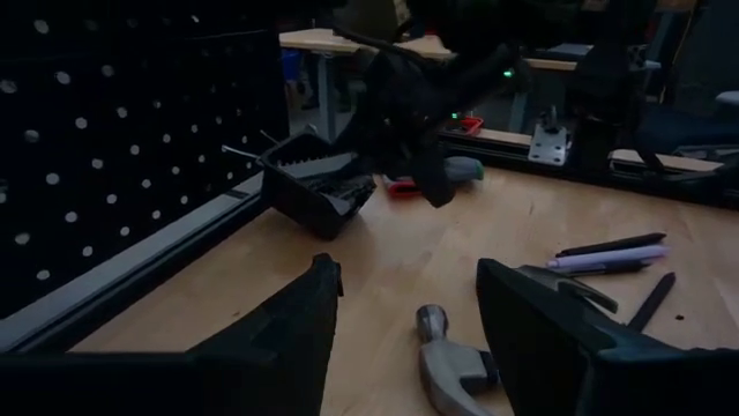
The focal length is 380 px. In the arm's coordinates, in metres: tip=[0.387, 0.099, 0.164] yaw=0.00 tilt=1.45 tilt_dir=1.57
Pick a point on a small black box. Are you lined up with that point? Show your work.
Small black box: at (312, 190)
Where the gripper would land if lowered vertically: below the image
Error right in the image ≈ -0.071 m
Error up in the image ≈ 0.265 m
Image right, in the arm's axes = (cos(yaw), sin(yaw)) = (cos(0.00), sin(0.00)) = (1.000, 0.000)
Image up, in the arm's axes = (-sin(yaw), cos(yaw)) = (0.000, 1.000)
Move = error right × image right + error up × image up = -0.071 × (1.000, 0.000) + 0.265 × (0.000, 1.000) = (-0.071, 0.265) m
Target = tip + move = (0.387, 0.099) + (-0.071, 0.265) = (0.316, 0.364) m
Distance to move = √((-0.071)² + 0.265²) = 0.274 m
Lined up (within 0.02 m)? 0.274 ≥ 0.02, so no
